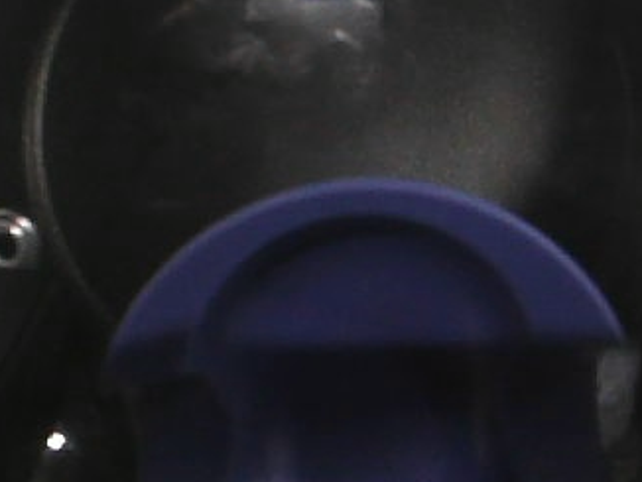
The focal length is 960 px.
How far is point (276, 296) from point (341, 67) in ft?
0.443

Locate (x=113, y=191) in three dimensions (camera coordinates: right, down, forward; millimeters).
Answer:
(-51, -12, 239)

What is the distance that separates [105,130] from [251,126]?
0.114 feet

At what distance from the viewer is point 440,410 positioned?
11.2 cm

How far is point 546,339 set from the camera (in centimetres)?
10.4

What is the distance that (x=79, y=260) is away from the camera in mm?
242

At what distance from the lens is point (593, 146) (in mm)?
232

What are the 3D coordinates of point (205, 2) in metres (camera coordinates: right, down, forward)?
(-0.027, -0.056, 0.223)

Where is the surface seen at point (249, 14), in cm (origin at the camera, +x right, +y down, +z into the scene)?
(-1.7, -5.3, 22.5)

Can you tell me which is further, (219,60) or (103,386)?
(219,60)

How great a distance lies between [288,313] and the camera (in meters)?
0.107

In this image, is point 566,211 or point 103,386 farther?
point 566,211

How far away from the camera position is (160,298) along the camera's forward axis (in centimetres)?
10.2

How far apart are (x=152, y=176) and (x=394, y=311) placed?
14.2 centimetres

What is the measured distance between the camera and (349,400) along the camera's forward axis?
11.2 cm

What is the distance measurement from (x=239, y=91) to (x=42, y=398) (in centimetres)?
13.9

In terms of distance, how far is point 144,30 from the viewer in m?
0.224

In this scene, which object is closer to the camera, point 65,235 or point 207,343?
point 207,343

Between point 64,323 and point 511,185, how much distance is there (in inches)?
6.07

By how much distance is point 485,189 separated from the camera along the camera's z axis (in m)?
0.243
